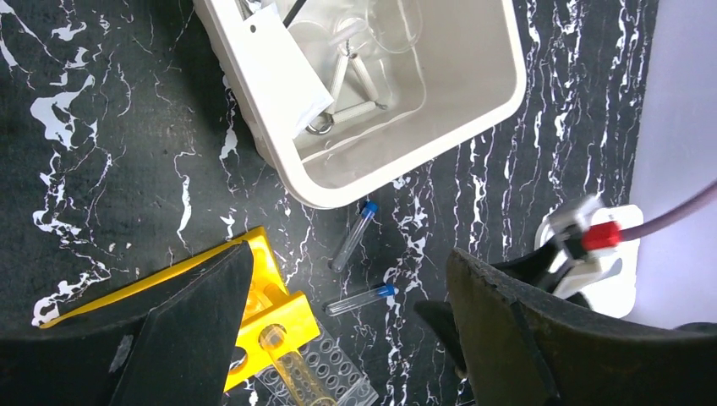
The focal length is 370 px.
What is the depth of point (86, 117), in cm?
27.6
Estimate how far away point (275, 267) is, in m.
0.349
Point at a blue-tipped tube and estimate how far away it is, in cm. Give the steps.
Pixel: (357, 230)
Endpoints: (333, 270), (373, 203)
Size in pixels = sqrt((373 - 333)^2 + (270 - 203)^2) = 78 px
Physical size ≈ 8.4 cm
Depth = focal length * physical size / size in pixels = 370 * 8.4 / 78 = 39.8 cm
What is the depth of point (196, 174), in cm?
31.8
